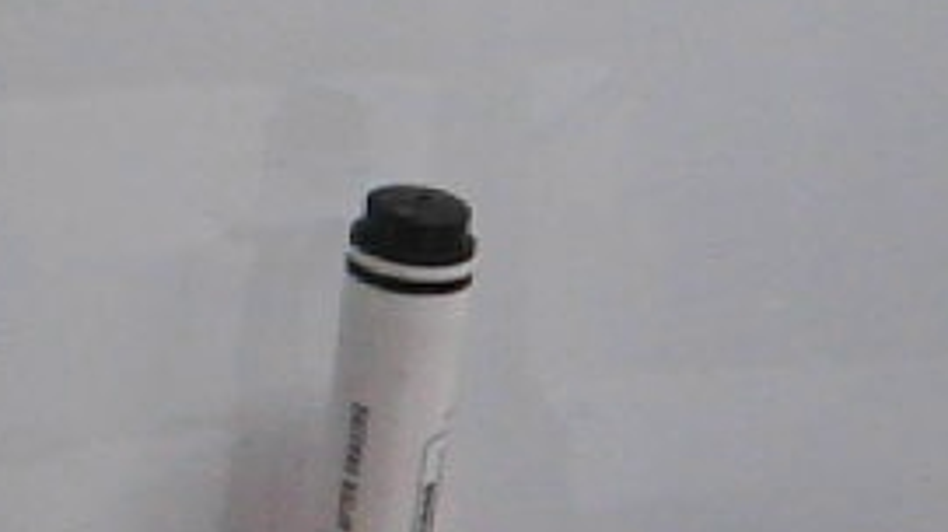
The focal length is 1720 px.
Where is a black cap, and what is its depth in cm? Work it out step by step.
Position in the image: (411, 222)
Opposite edges: (351, 227), (467, 227)
Apparent size = 467 - 351 = 116 px
True size ≈ 1.3 cm
Depth = focal length × true size / apparent size = 1720 × 1.3 / 116 = 19.3 cm
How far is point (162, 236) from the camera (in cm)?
22.0
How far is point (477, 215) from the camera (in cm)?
23.4
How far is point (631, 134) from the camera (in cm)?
23.8
